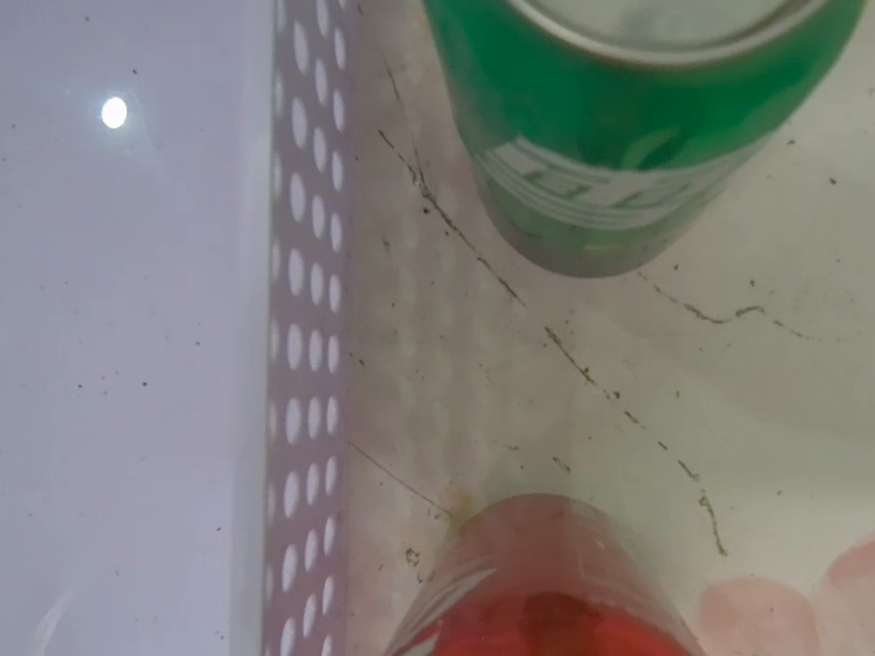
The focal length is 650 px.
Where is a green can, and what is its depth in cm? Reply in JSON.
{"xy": [626, 92], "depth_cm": 8.0}
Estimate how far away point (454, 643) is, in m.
0.090
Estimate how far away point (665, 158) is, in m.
0.090
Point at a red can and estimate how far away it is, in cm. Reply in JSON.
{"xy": [554, 644], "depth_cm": 8.8}
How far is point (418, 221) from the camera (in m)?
0.190
